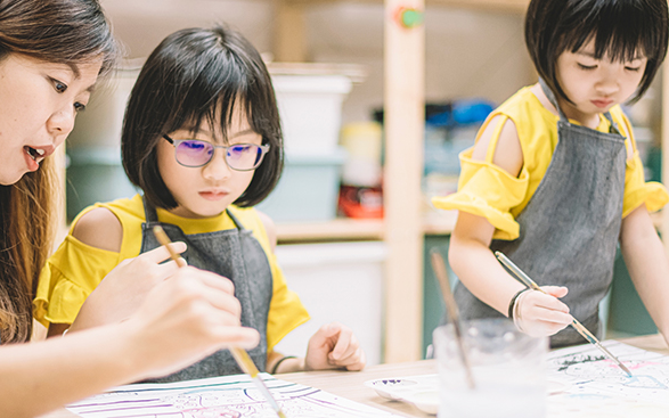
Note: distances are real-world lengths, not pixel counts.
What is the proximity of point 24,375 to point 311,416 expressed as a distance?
28cm

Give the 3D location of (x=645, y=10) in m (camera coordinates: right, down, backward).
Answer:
(0.44, -0.28, -1.16)

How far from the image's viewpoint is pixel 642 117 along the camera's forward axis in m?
2.52

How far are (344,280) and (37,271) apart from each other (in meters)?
0.99

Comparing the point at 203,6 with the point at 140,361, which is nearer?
the point at 140,361

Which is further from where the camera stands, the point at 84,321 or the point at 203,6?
the point at 203,6

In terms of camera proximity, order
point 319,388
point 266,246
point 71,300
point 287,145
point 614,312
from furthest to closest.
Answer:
1. point 614,312
2. point 287,145
3. point 266,246
4. point 71,300
5. point 319,388

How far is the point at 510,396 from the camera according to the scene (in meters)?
0.58

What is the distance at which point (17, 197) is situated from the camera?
988 millimetres

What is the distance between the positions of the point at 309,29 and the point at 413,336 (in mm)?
939

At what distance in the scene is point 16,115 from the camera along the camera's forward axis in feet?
2.80

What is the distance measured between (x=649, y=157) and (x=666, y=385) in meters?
1.67

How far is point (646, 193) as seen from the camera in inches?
53.0

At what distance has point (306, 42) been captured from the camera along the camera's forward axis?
234 centimetres

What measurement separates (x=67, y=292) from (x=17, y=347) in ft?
1.55

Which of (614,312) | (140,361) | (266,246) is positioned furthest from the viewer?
(614,312)

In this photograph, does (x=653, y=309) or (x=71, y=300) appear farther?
(x=653, y=309)

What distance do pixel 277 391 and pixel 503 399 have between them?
35cm

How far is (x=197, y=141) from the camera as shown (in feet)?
3.57

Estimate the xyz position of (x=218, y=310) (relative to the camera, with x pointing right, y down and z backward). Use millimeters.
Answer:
(-88, 77, -604)

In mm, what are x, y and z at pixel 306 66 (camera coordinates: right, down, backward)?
(-68, -337, -1921)

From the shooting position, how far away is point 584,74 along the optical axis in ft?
3.89

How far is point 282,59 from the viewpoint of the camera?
2263 millimetres
